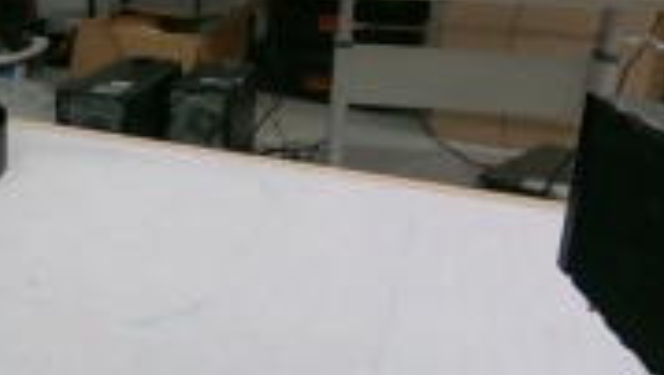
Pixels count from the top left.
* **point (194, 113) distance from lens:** 185 cm
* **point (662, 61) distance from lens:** 256 cm
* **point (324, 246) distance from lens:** 40 cm
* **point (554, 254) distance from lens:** 42 cm
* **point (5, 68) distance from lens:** 287 cm
